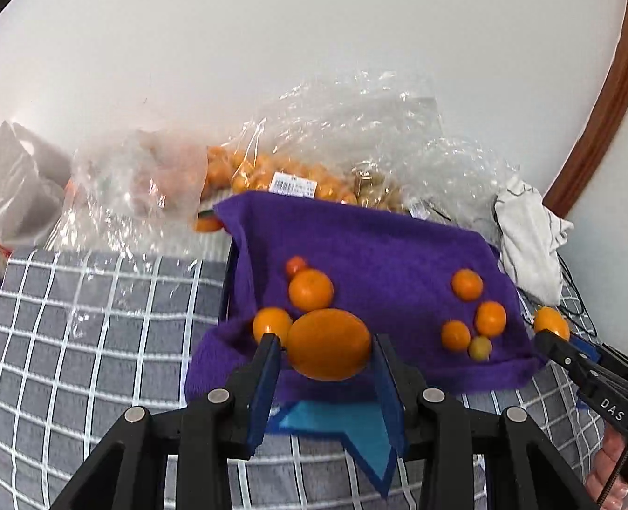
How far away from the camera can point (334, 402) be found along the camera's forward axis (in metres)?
0.20

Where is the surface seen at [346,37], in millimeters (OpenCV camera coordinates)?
(41, -301, 309)

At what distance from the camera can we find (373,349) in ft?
0.36

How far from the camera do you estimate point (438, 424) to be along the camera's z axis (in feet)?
0.20

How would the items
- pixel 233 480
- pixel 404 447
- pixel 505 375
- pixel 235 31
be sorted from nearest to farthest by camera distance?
pixel 404 447 < pixel 233 480 < pixel 505 375 < pixel 235 31

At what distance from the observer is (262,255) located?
0.29 metres

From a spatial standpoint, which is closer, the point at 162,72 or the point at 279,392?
the point at 279,392

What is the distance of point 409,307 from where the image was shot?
0.29 meters

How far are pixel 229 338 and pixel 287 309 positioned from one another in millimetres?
74

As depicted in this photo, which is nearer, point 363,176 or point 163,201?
point 163,201

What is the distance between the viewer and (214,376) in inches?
6.58

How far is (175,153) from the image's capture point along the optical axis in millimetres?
306

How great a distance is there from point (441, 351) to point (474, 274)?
0.11 metres

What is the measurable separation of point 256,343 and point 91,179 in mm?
251

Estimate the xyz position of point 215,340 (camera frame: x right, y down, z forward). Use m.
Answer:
(-0.067, 0.057, 0.180)

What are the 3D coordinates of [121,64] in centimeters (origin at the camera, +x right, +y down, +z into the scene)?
(-28.1, -28.0, 27.5)

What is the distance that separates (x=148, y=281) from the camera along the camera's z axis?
23.9 cm

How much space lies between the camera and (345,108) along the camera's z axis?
1.171 feet

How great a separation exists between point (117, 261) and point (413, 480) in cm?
33.6

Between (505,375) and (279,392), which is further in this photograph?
(505,375)

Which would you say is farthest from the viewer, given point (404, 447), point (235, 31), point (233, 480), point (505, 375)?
point (235, 31)

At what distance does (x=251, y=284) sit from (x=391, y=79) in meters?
0.35

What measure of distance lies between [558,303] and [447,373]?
306 mm
